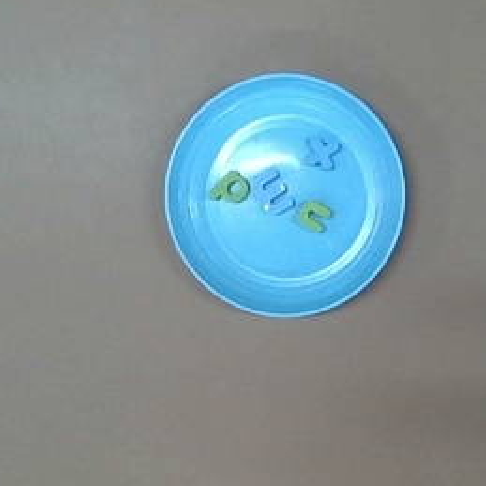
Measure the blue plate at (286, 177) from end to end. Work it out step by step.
Real size: about 19.8 cm
Opposite edges: (285, 74), (285, 316)
Size in the image = 316 - 74 = 242 px
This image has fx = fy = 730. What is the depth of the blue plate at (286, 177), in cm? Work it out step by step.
Distance from the camera = focal length * real size / size in the image = 730 * 19.8 / 242 = 59.7 cm
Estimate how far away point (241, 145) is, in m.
0.609
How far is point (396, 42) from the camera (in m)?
0.599
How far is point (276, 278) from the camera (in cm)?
62.6
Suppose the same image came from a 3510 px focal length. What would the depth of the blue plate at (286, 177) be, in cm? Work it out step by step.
Distance from the camera = focal length * real size / size in the image = 3510 * 19.8 / 242 = 287.2 cm
